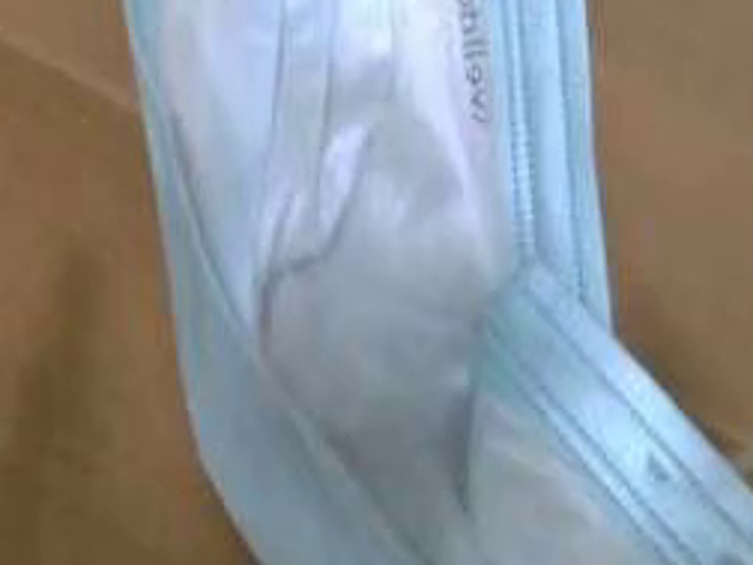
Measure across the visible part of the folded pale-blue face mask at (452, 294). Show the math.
Real size ≈ 8.5 cm
Edge pixels: (182, 379), (604, 247)
Size in the image = sqrt((604 - 182)^2 + (379 - 247)^2) = 442 px
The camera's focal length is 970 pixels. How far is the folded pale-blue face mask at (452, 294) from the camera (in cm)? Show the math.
Distance from the camera = focal length * real size / size in the image = 970 * 8.5 / 442 = 18.7 cm
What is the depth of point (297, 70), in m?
0.192
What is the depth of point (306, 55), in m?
0.193
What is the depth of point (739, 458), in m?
0.196
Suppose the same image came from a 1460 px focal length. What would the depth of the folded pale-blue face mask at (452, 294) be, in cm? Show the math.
Distance from the camera = focal length * real size / size in the image = 1460 * 8.5 / 442 = 28.1 cm
